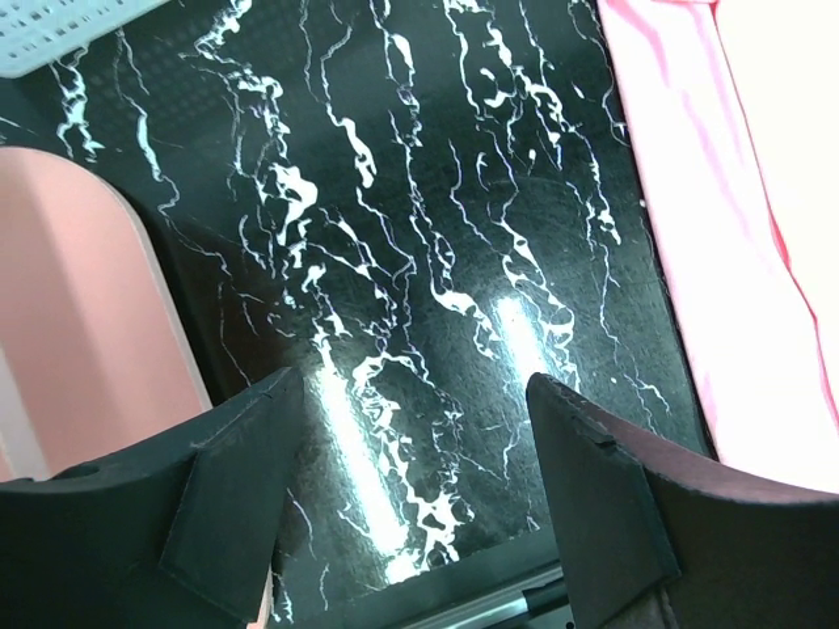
From the hand's current position, the pink fabric at [743, 317] is to the right.
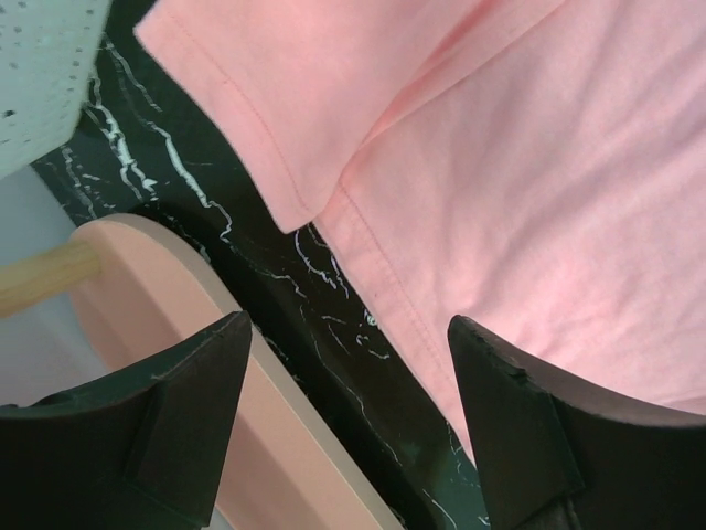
From the hand's current position, the pink t-shirt at [493, 159] is to the right.
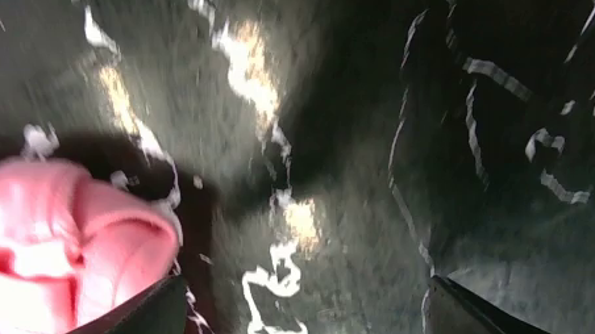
From the hand's current position, the pink cloth at [7, 255] is to the left.
